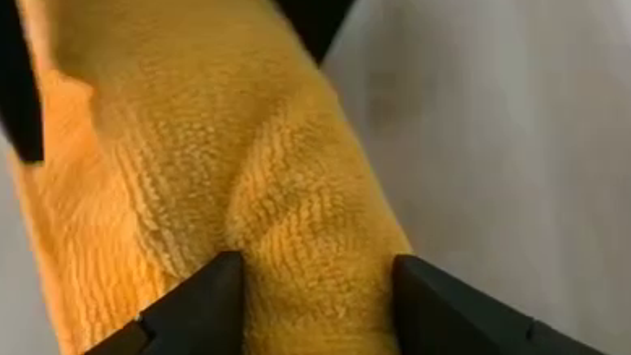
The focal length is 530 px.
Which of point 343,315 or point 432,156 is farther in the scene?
point 432,156

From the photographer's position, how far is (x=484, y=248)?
12.3 centimetres

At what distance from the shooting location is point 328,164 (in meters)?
0.109

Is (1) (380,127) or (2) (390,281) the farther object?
(1) (380,127)

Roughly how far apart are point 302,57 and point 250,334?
0.204 ft

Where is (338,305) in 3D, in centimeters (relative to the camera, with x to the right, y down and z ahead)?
(0.4, 2.4, 9.8)

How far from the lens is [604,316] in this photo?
11.8cm

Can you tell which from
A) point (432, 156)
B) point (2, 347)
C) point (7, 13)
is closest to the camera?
point (7, 13)

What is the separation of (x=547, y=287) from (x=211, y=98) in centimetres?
8.5

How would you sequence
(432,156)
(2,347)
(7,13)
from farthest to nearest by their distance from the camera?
(432,156), (2,347), (7,13)

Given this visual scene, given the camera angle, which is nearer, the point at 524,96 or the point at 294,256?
the point at 294,256

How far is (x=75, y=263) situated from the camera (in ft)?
0.349

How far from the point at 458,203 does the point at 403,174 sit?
15 mm

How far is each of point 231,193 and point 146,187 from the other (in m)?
0.017

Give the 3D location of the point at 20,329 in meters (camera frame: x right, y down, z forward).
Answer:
(-0.065, 0.034, 0.109)

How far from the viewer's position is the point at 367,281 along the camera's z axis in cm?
10.1

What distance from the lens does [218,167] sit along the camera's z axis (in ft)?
0.349

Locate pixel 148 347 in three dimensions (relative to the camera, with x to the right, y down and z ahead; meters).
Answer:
(-0.021, 0.022, 0.064)

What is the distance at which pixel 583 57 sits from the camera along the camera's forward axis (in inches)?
5.81

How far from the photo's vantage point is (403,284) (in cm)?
9.8

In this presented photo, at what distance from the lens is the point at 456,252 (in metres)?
0.123

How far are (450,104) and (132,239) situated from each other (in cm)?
8.6
